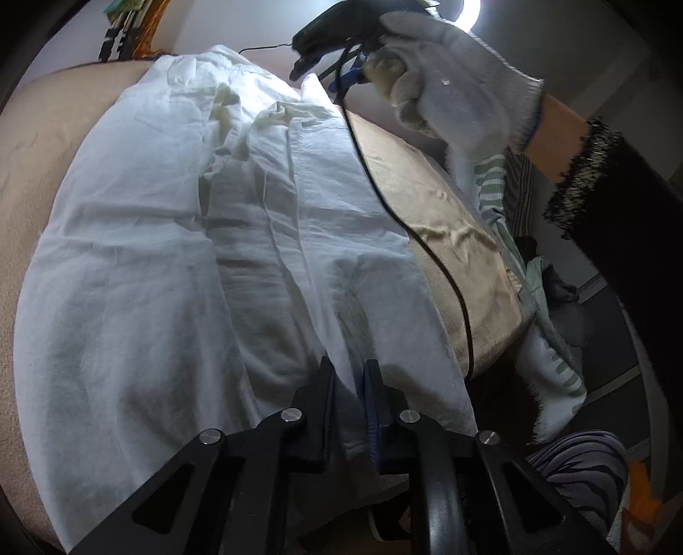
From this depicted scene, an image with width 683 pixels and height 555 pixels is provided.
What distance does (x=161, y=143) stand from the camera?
11.0 centimetres

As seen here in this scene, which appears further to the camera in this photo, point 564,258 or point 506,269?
point 564,258

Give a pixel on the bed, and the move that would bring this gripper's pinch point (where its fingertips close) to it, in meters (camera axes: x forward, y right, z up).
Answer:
[444,222], offset (0.226, 0.149, 0.142)

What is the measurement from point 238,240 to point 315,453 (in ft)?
0.363

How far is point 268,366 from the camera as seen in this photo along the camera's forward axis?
98mm

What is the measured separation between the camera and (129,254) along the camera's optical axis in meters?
0.075

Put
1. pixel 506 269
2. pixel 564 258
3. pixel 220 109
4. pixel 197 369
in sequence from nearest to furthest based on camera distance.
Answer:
pixel 197 369, pixel 220 109, pixel 506 269, pixel 564 258

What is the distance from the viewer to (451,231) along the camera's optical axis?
0.356 meters

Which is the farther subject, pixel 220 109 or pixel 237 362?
pixel 220 109

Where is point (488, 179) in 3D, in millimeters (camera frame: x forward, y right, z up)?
(678, 458, 364)

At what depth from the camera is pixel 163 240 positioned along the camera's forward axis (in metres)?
0.087

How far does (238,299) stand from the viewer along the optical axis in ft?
0.367

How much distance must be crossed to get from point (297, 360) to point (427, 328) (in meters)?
0.091

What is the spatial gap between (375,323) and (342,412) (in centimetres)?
5.5

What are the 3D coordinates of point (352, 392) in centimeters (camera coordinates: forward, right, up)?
(10.9, 0.4, -4.3)

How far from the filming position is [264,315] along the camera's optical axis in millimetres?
113

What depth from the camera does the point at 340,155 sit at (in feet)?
0.706

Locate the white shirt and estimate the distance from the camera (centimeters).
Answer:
[179,265], 8.5 centimeters

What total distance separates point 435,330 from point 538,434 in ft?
2.208
